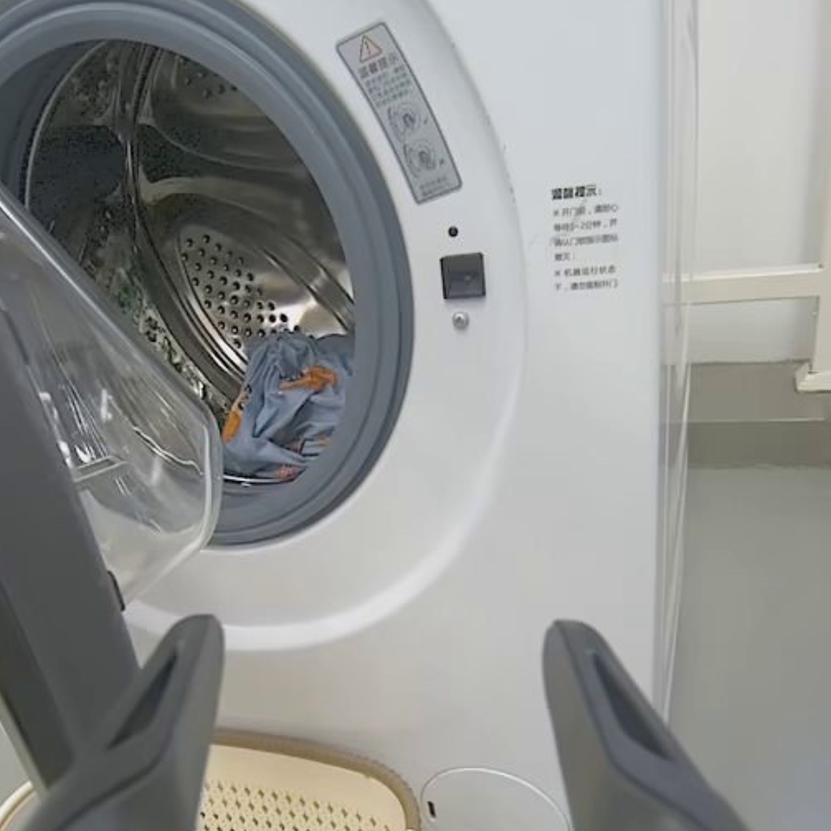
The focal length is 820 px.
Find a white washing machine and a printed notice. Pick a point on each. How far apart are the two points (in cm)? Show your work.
White washing machine: pixel (326, 119), depth ≈ 38.4 cm
Printed notice: pixel (369, 53), depth ≈ 36.5 cm
Gap across the image ≈ 2.9 cm
Depth gap = 38.4 - 36.5 = 1.9 cm
Straight-line distance = √(gap across the image² + depth gap²) = √(2.9² + 1.9²) = 3.5 cm
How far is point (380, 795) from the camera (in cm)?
55.5
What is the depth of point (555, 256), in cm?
36.6
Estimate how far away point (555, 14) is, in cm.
32.0
